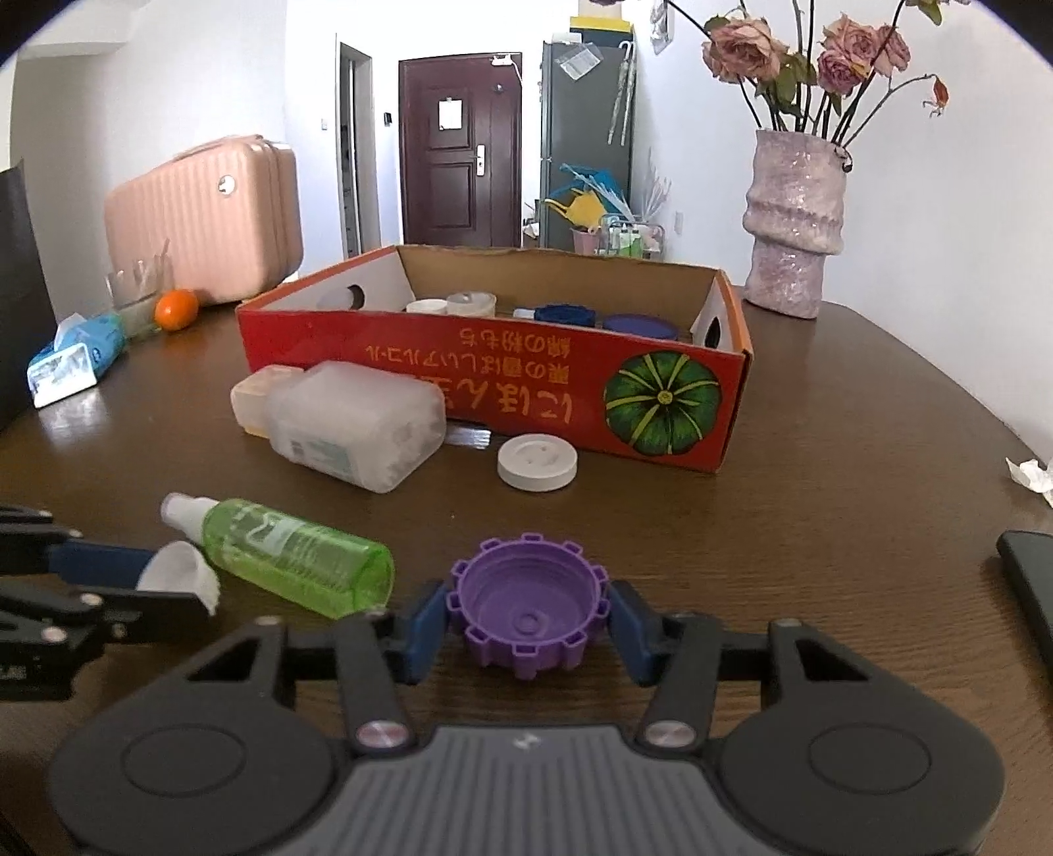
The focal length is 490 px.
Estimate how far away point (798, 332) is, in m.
0.488
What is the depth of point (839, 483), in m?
0.251
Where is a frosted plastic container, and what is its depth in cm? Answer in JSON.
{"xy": [359, 425], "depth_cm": 22.2}
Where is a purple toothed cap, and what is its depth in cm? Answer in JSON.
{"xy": [527, 606], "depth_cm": 15.0}
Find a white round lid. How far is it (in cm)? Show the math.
Pixel: (537, 463)
Edges: (497, 463), (577, 463)
Size in pixels = 577 − 497 = 80 px
Actual size ≈ 4.0 cm
Depth = focal length × actual size ÷ size in pixels = 490 × 4.0 ÷ 80 = 24.5 cm
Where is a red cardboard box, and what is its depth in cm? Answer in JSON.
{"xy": [501, 376], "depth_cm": 25.8}
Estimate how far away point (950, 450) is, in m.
0.288
